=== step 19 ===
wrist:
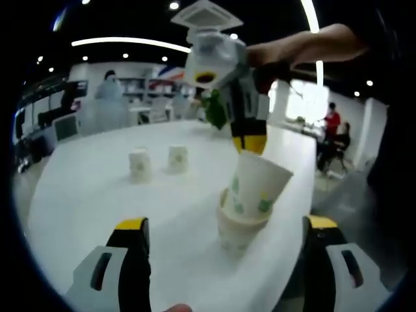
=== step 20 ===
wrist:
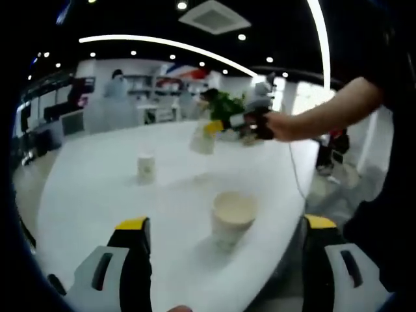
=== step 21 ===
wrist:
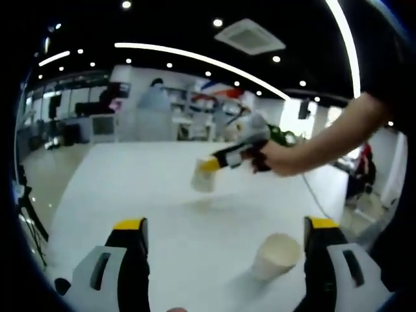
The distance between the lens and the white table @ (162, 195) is 414 mm.
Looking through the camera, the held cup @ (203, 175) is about 332 mm away.
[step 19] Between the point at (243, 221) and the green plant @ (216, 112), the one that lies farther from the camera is the green plant @ (216, 112).
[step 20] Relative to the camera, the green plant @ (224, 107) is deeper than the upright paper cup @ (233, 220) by 565 mm.
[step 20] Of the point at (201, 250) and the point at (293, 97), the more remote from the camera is the point at (293, 97).
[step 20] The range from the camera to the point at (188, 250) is 212 mm.
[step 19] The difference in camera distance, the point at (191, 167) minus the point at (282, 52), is 298 mm.
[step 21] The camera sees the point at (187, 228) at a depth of 311 mm.
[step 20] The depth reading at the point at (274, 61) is 3747 mm.
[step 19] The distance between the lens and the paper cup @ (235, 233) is 155 mm.
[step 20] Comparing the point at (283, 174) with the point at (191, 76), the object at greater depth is the point at (191, 76).
